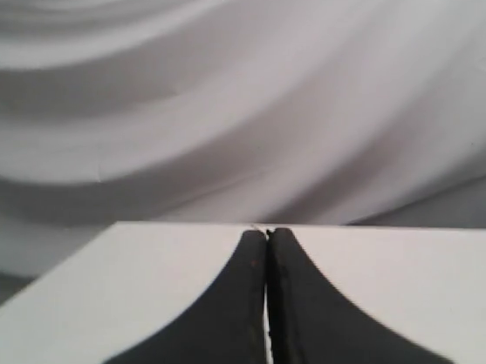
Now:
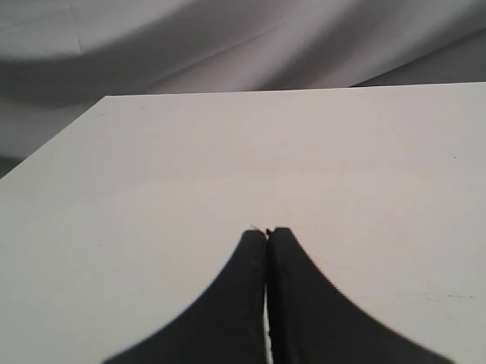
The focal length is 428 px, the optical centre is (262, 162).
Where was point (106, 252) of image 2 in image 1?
out of view
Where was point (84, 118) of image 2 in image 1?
[92, 244]
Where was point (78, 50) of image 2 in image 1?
[96, 177]
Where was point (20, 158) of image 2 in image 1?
[25, 277]
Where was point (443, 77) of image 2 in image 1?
[444, 219]
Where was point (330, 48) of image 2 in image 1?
[333, 186]
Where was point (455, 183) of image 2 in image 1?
[460, 337]
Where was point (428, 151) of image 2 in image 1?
[432, 299]
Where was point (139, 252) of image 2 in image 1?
out of view
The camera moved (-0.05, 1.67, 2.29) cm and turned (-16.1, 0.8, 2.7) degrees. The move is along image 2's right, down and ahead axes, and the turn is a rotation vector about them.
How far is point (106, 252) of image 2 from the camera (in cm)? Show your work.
Same point in image 1: out of view, so can't triangulate
Estimated depth ≈ 39.7 cm
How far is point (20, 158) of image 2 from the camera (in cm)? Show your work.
Same point in image 1: (25, 277)
Lens distortion: small
Corrected for the turn = (25, 277) rotated by (16.1, -0.8, -2.7) degrees = (29, 165)
Shift in x = 29 - 20 = 9 px, too small to triangulate
Estimated depth ≈ 91.1 cm
